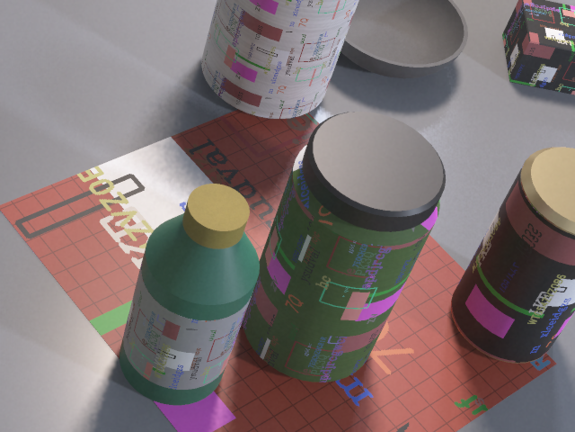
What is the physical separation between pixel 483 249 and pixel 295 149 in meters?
0.16

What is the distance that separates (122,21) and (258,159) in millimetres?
146

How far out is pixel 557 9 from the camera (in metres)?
0.94

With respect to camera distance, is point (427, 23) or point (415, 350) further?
point (427, 23)

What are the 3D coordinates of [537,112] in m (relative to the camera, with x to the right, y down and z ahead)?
(0.179, -0.074, 0.920)

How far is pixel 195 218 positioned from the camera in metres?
0.60

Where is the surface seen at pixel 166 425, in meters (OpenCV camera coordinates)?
(-0.063, 0.109, 0.673)

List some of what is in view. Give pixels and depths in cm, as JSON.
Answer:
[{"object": "bottle", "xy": [190, 299], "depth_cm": 61.7}, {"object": "can", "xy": [524, 265], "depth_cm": 69.8}]

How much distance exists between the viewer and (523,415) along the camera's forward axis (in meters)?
0.73

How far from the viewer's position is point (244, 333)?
0.72 meters

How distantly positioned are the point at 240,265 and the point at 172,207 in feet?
0.53

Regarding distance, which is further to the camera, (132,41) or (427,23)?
(427,23)

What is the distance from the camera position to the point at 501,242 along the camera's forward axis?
70.7 centimetres

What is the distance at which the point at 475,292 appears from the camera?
0.74m

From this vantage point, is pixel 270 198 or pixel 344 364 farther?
pixel 270 198

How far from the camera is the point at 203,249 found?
61.1 cm

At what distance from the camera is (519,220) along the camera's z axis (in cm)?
68.9

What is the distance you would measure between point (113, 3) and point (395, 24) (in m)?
0.21
